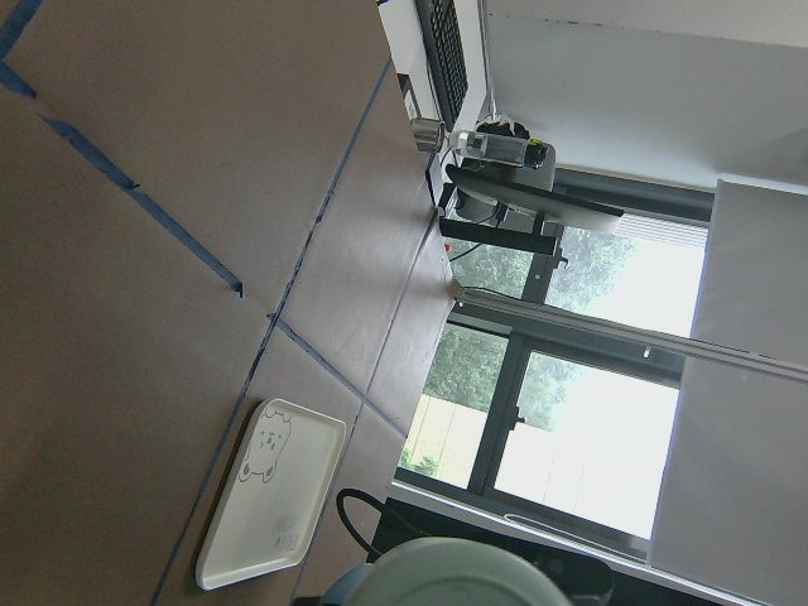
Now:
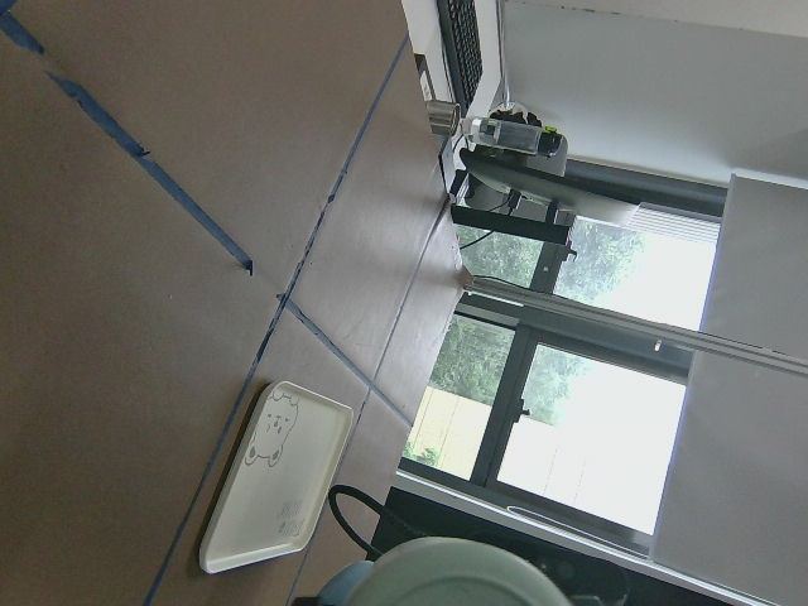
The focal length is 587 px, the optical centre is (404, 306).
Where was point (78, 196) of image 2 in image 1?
[72, 230]
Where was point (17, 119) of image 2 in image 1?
[11, 160]
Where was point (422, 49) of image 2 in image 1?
[406, 69]
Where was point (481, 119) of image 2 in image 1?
[468, 132]
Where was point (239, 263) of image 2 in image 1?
[229, 285]
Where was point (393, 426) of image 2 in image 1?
[387, 437]
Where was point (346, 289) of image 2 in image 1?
[336, 306]
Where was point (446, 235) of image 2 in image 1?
[435, 248]
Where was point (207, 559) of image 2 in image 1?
[204, 576]
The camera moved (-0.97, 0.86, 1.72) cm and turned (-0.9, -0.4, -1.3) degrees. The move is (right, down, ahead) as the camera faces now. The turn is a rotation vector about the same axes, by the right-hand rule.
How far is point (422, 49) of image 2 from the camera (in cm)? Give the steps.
Same point in image 1: (406, 69)
Lens distortion: small
Without the rotation = (406, 69) rotated by (0.9, 0.4, 1.3) degrees = (416, 58)
Shift in y = 58 − 49 = 9 px, too small to triangulate
Depth by eye ≈ 109.5 cm
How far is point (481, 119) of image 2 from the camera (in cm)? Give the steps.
Same point in image 1: (468, 132)
Lens distortion: small
Without the rotation = (468, 132) rotated by (0.9, 0.4, 1.3) degrees = (477, 123)
Shift in x = 477 − 481 = -4 px, too small to triangulate
Depth by eye ≈ 152.7 cm
